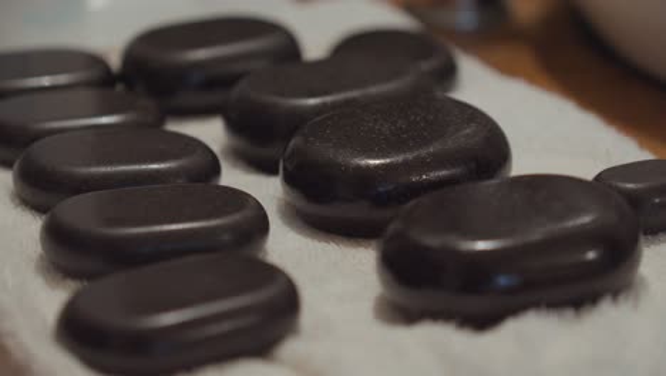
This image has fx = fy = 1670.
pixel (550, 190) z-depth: 508mm
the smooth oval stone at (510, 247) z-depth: 481mm
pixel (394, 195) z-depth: 536mm
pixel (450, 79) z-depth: 673mm
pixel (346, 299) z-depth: 514mm
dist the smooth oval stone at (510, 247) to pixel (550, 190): 35mm
